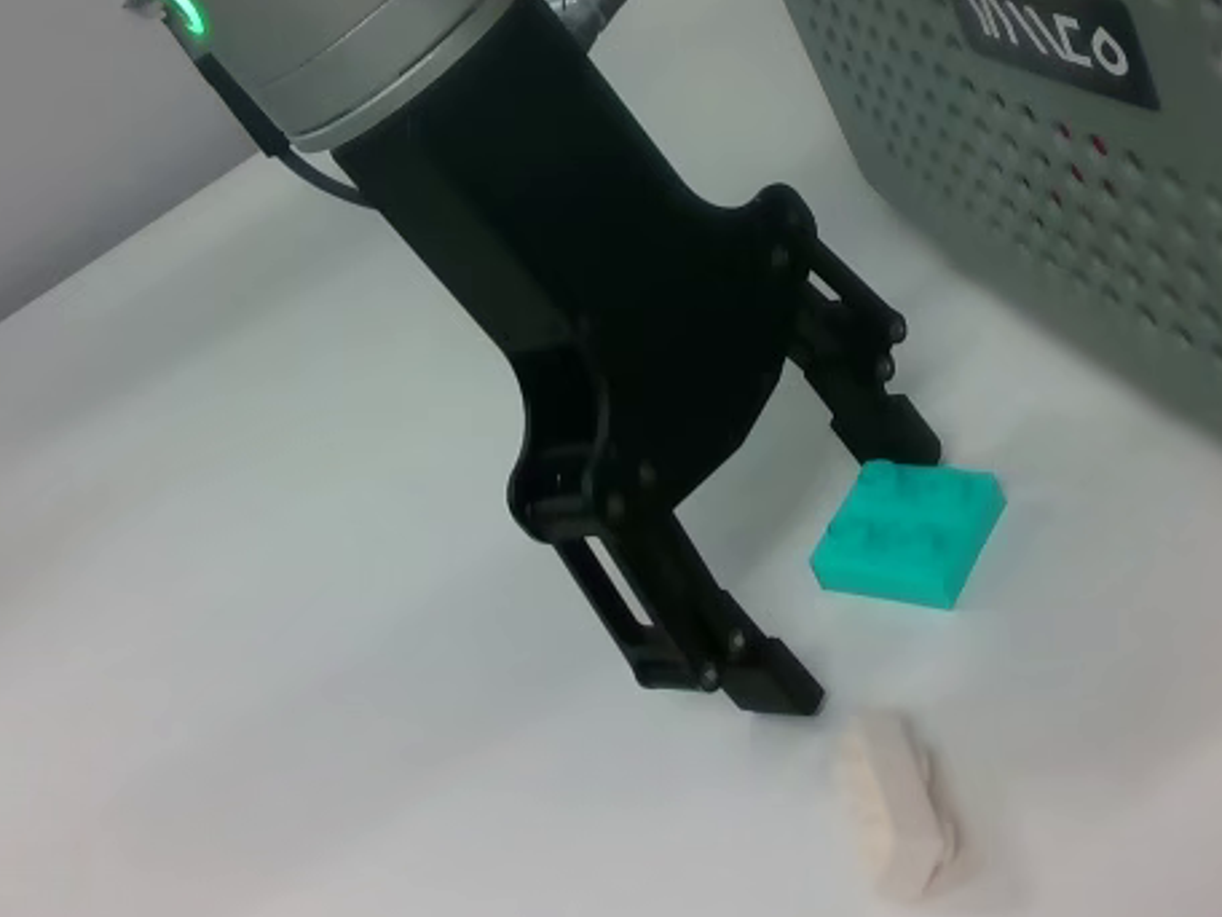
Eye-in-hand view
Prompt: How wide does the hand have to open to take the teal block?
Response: It's about 3.3 cm across.

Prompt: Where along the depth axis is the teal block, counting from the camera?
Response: Approximately 34.6 cm.

